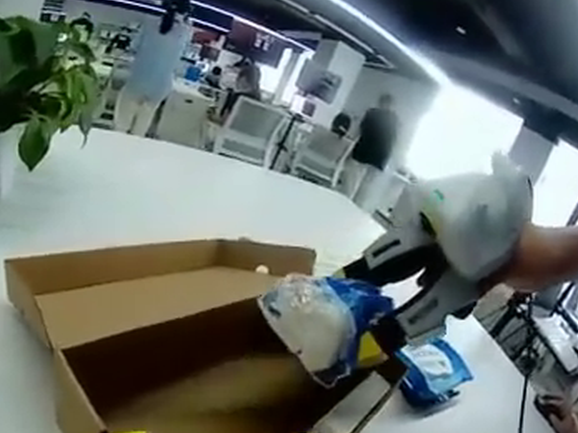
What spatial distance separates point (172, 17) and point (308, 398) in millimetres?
2679

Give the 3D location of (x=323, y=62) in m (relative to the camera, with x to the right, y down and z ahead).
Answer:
(0.673, -2.603, 5.526)

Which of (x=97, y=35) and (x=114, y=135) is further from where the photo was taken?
(x=97, y=35)

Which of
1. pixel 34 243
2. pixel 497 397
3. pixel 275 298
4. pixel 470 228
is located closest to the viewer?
pixel 470 228

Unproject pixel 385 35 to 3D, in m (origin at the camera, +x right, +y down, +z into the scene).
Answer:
(1.407, -2.494, 4.255)

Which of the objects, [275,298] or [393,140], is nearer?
[275,298]

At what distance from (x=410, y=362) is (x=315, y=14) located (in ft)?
18.124

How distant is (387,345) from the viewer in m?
0.247

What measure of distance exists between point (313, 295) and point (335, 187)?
3.522 m

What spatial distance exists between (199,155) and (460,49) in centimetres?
439.9

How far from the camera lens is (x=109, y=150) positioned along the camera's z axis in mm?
782

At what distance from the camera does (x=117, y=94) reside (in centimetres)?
246.4

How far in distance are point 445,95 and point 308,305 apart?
18.147 ft

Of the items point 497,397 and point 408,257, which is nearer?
point 408,257

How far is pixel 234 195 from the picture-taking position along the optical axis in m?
0.834

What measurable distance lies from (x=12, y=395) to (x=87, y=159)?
61.0 centimetres

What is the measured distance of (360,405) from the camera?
28.4 centimetres

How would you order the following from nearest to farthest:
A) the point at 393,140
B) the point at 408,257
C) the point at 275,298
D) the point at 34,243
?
1. the point at 275,298
2. the point at 408,257
3. the point at 34,243
4. the point at 393,140

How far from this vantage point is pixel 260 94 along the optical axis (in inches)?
110.39

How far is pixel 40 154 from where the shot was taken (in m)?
0.353

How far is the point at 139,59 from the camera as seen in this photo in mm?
2317

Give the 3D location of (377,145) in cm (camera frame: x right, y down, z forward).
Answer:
(91.2, -73.3, 347.4)

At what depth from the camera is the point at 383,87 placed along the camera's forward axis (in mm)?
5606
